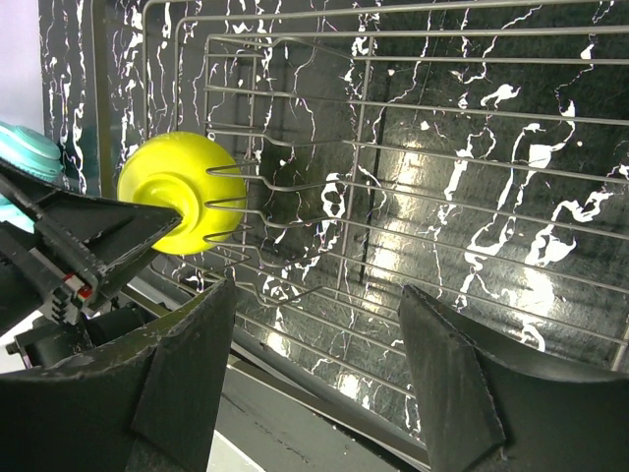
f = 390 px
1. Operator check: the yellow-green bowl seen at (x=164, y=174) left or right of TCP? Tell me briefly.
Left, judging by the image.
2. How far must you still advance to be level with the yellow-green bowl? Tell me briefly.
Around 6.0 inches forward.
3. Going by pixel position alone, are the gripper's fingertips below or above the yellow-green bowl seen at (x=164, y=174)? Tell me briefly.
In the image, the gripper's fingertips are below the yellow-green bowl seen at (x=164, y=174).
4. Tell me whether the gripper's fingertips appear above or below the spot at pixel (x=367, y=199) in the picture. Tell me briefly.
In the picture, the gripper's fingertips are below the spot at pixel (x=367, y=199).
